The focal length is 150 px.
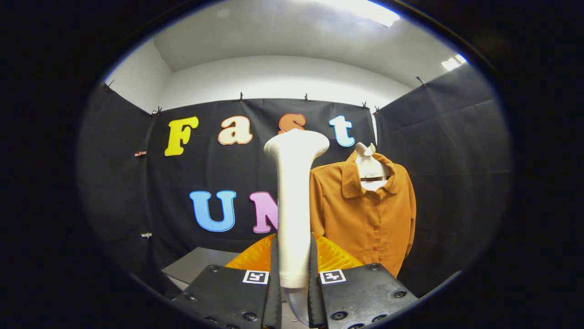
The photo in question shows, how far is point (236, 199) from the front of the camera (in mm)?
884

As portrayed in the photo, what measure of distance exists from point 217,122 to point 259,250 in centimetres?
108.3

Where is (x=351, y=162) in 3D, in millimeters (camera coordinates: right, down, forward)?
(177, -29, 447)

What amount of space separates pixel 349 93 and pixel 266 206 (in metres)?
1.36

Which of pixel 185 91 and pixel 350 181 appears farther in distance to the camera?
pixel 185 91

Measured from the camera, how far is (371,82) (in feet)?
4.36

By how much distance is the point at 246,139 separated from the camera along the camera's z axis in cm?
95.1

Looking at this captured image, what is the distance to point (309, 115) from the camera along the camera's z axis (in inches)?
41.93

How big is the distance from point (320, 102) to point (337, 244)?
1.16m

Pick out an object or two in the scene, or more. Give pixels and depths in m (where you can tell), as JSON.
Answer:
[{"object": "white hanger form", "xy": [370, 167]}, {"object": "grey flat desk", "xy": [200, 265], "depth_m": 0.362}, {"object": "shirt", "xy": [365, 214], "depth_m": 0.412}, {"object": "garment steamer", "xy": [293, 201], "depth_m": 0.128}]

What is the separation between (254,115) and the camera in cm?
98.9

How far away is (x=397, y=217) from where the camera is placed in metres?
0.41

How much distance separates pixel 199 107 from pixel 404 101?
1.61m

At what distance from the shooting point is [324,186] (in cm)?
43.5

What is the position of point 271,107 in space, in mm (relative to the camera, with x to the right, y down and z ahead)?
(-179, -542, 1018)

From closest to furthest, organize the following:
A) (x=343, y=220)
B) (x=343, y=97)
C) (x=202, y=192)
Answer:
(x=343, y=220) < (x=202, y=192) < (x=343, y=97)

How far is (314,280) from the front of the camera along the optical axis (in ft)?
0.20

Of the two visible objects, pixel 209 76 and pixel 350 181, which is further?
pixel 209 76
